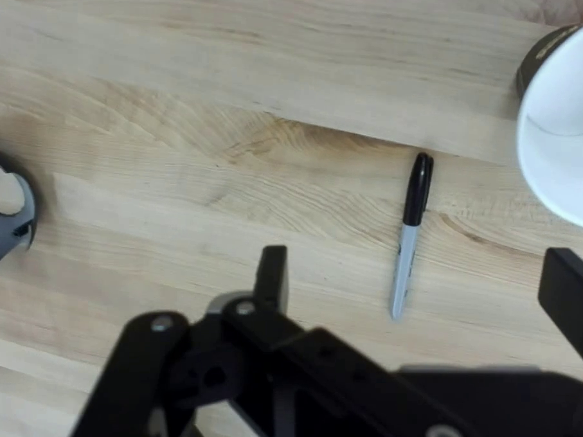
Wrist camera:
From the camera's point of view, is the surface at (54, 59) or the surface at (540, 94) farther away?
surface at (54, 59)
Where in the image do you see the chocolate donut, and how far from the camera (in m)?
not visible
Out of the pen near (412, 236) and the surface at (63, 201), which is closer in?
pen near (412, 236)
